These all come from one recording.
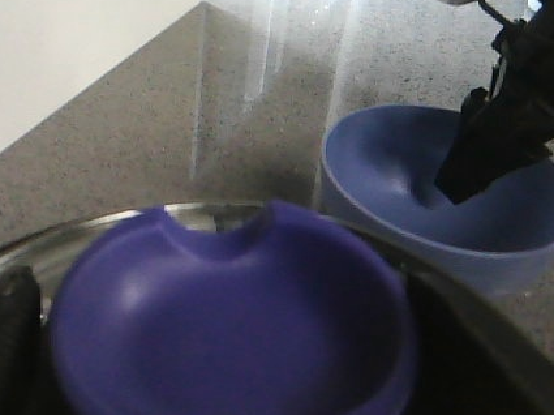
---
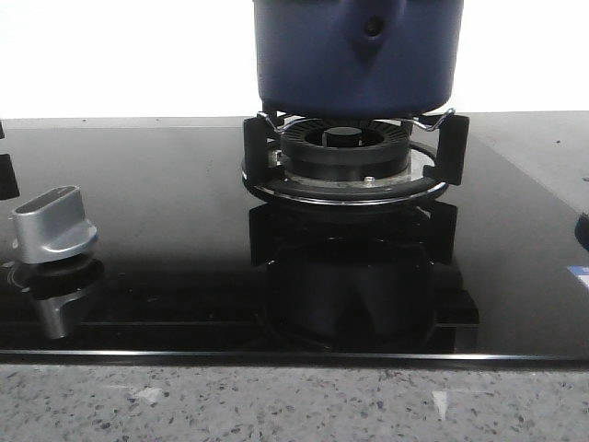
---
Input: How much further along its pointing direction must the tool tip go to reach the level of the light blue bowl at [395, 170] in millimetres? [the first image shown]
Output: 316 mm forward.
